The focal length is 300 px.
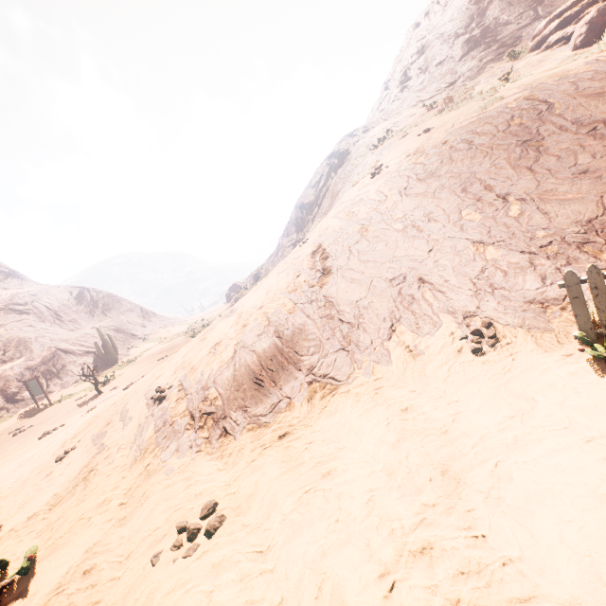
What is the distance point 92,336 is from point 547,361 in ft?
144

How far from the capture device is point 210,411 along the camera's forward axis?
18.1 ft

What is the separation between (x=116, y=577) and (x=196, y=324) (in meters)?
41.1

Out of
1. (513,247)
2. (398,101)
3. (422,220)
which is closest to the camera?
(513,247)

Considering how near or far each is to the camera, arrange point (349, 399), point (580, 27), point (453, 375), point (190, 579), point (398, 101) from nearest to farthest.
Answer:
point (190, 579) < point (453, 375) < point (349, 399) < point (580, 27) < point (398, 101)

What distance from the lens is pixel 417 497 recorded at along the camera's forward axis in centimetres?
283

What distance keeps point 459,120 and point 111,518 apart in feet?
44.0

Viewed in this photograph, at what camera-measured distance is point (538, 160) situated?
6.67m

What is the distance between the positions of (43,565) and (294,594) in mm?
3981

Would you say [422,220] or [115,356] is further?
[115,356]

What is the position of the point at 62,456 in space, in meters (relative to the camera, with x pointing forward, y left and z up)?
(7.04, 5.60, -3.57)

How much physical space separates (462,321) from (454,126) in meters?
7.97

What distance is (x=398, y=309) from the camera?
19.6 ft

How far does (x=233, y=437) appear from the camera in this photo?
512 centimetres

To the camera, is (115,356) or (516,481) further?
(115,356)

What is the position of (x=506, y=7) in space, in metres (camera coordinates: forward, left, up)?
(21.94, -14.70, 21.42)

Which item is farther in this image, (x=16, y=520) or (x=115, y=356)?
(x=115, y=356)

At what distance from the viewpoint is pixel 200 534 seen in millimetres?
3500

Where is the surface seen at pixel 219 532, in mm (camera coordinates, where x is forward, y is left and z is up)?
(3398, 940, -2575)

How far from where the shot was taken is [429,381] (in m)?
4.60

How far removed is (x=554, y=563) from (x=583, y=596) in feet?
0.63

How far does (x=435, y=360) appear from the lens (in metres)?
4.90

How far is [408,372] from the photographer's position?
4922 mm
